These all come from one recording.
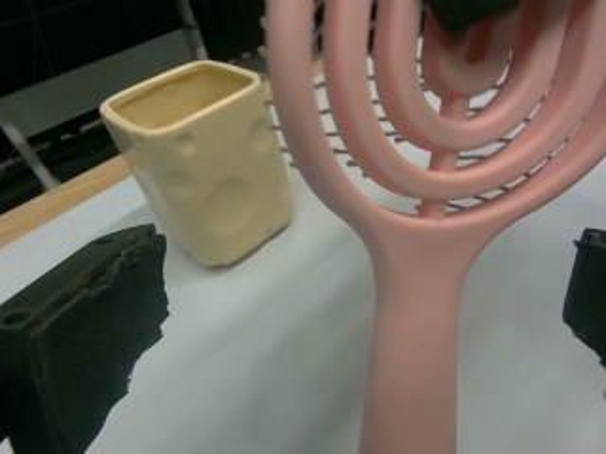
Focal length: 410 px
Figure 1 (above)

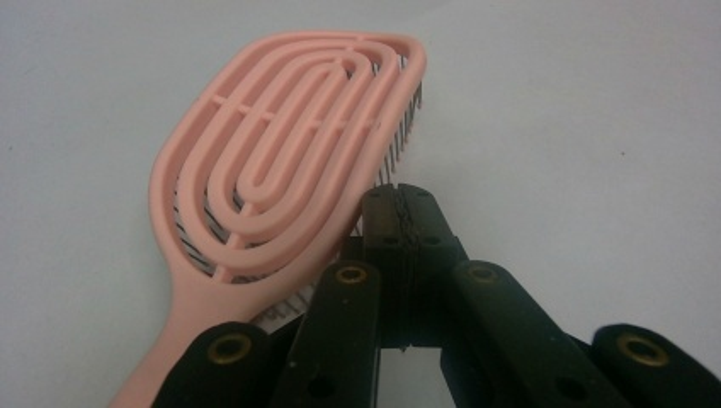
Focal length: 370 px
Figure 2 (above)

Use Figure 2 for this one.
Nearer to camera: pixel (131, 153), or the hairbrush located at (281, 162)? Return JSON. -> {"value": "hairbrush located at (281, 162)"}
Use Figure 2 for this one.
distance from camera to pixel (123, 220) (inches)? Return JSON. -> {"value_in": 5.7}
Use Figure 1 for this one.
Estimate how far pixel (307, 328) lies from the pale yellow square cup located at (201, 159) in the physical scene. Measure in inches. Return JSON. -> {"value_in": 4.5}
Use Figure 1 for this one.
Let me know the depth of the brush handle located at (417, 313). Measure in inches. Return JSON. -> {"value_in": 4.0}
